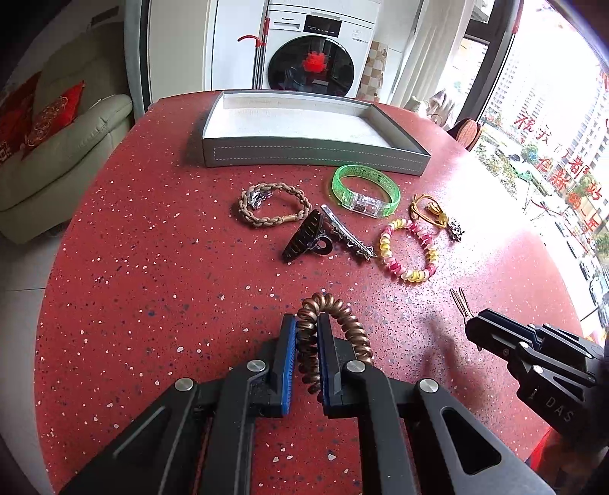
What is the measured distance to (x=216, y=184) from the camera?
0.214 metres

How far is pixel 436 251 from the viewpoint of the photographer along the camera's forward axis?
0.200 m

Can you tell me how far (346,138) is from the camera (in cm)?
31.4

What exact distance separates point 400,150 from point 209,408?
12.03 inches

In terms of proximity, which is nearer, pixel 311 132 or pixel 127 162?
pixel 127 162

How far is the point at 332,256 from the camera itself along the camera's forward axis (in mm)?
185

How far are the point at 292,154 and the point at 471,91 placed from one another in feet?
4.363

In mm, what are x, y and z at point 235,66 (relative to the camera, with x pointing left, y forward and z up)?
(387, 910, 1051)

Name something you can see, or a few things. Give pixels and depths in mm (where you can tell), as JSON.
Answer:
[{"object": "grey tray", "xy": [315, 154], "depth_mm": 244}, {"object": "braided bracelet", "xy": [274, 203]}, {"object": "green bangle", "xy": [365, 190]}, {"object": "bronze coil hair tie", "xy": [354, 331]}, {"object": "silver barrette", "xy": [348, 234], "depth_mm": 191}]

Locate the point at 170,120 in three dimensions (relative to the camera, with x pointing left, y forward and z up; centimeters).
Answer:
(24.0, 30.7, 24.4)

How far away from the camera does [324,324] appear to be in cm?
10.3

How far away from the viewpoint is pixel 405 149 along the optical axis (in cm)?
31.9

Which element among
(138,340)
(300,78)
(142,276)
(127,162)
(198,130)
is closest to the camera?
(138,340)

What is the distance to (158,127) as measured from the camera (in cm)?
29.1

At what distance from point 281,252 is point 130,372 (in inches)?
5.63

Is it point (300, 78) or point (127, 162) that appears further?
point (300, 78)

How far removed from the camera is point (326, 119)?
1.157ft

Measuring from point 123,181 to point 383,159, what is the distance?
1.054 feet
